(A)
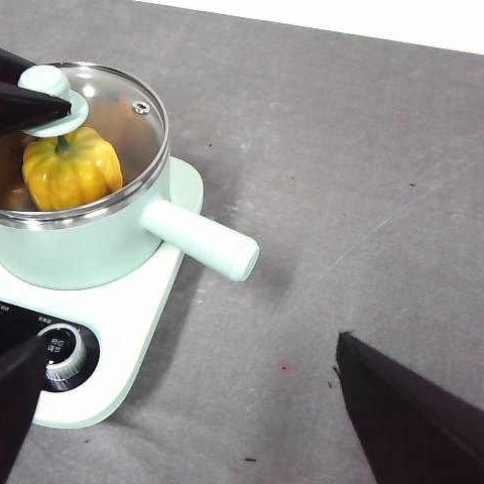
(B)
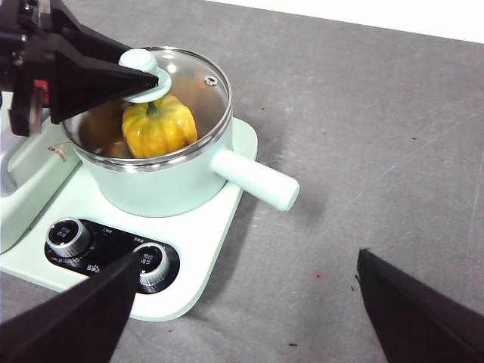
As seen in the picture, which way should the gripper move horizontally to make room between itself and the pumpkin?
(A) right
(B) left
(A) right
